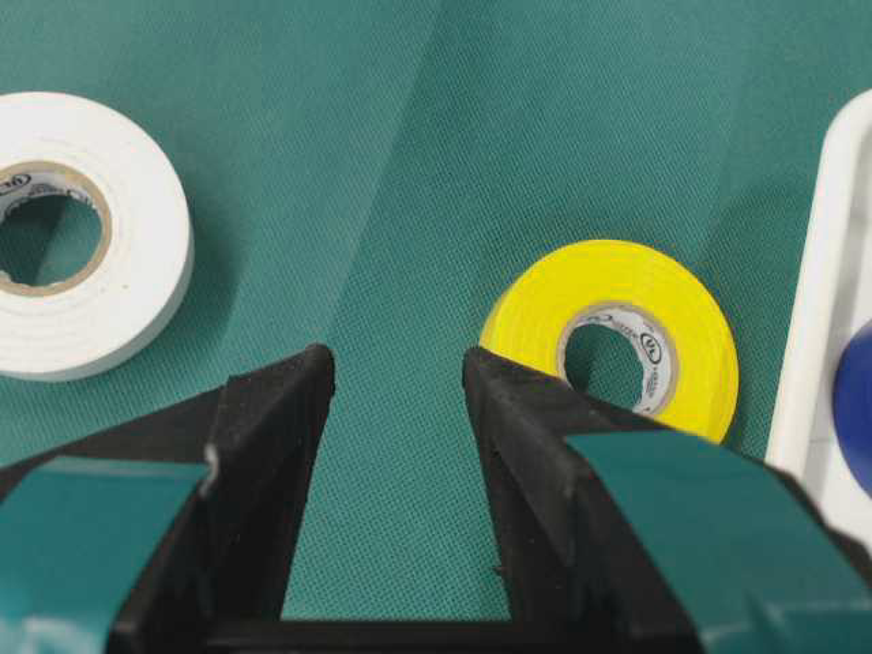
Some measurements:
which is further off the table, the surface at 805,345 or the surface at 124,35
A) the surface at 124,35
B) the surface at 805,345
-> B
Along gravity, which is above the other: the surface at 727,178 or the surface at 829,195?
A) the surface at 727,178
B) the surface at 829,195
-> B
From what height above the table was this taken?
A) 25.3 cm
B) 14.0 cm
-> A
